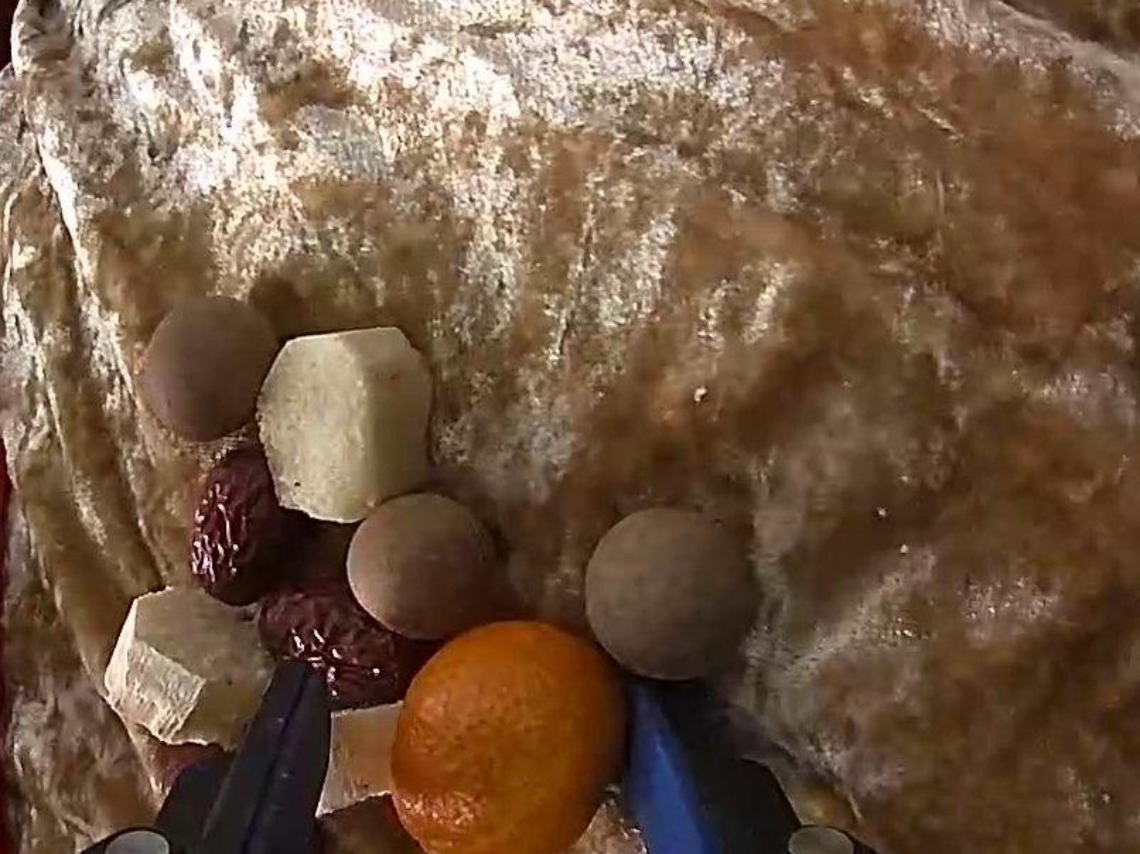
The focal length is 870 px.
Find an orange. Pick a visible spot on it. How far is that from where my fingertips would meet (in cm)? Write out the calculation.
Where the fingertips would meet: pixel (473, 703), depth ≈ 12.9 cm
Orange: pixel (509, 737), depth ≈ 10.5 cm
Forward = object depth − fingertip depth = 10.5 − 12.9 = -2.4 cm
Right of the fingertips ≈ 0.4 cm
Down from the fingertips ≈ -0.2 cm
Distance = √(forward² + right² + down²) = √((-2.4)² + 0.4² + (-0.2)²) = 2.4 cm
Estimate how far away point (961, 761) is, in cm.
8.5
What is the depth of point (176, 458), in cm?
16.0
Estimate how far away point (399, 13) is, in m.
0.132
